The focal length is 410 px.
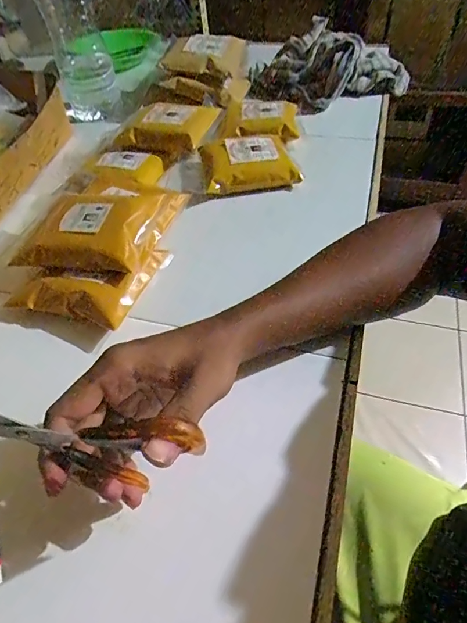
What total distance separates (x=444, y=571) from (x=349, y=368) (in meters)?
0.233

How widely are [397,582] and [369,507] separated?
0.228 ft

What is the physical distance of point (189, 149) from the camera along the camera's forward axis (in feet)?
1.746

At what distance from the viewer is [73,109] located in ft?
2.254

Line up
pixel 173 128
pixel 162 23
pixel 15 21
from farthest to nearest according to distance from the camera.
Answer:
pixel 162 23
pixel 15 21
pixel 173 128

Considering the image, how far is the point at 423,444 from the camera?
3.420 ft

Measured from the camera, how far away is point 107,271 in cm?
38.0

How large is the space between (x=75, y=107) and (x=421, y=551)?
31.02 inches

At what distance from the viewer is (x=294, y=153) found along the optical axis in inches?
23.11

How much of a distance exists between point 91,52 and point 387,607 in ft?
2.674

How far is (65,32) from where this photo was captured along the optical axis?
61.0cm

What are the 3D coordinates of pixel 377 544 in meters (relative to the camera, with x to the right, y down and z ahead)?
(0.149, 0.241, 0.422)

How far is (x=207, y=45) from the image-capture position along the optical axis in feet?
2.169

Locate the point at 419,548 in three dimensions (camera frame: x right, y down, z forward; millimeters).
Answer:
(186, 236, 407)

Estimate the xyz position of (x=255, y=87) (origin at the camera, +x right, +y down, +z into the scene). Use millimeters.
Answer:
(39, -389, 709)

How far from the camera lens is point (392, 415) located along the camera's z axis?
3.501ft

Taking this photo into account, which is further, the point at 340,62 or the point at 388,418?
the point at 388,418

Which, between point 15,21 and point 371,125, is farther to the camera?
point 15,21

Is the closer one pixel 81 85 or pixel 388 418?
pixel 81 85

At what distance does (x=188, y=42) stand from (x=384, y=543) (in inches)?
29.97

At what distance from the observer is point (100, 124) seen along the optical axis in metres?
0.669

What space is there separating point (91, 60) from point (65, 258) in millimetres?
431

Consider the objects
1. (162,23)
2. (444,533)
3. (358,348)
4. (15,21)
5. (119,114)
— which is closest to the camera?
(358,348)
